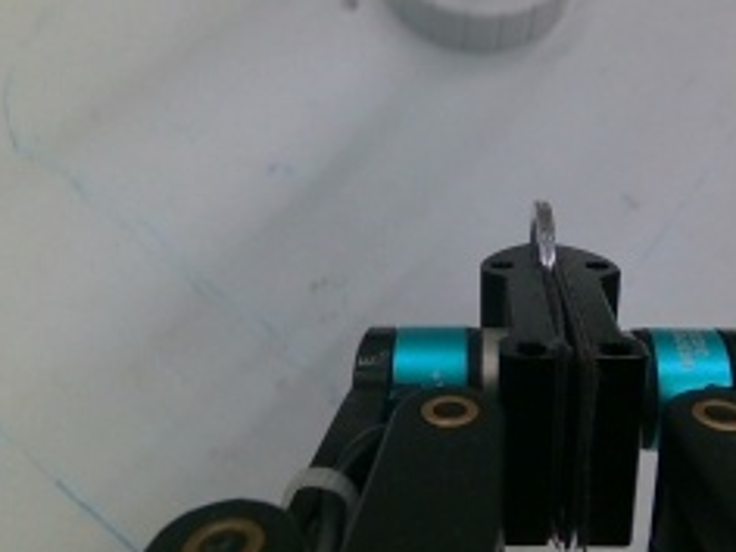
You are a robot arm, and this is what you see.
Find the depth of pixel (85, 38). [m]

0.205 m

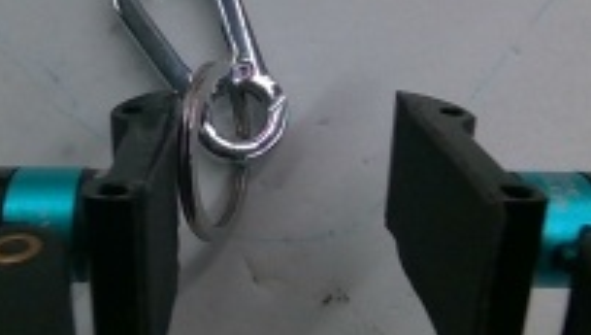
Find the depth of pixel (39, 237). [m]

0.068 m

